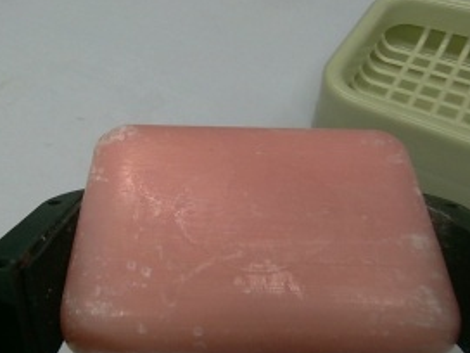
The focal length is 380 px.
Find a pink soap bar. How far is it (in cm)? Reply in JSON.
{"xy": [258, 256], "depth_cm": 7.0}
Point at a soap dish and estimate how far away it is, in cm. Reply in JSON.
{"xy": [453, 71], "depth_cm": 16.6}
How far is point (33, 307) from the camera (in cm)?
6.7
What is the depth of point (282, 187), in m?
0.078
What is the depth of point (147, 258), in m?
0.070
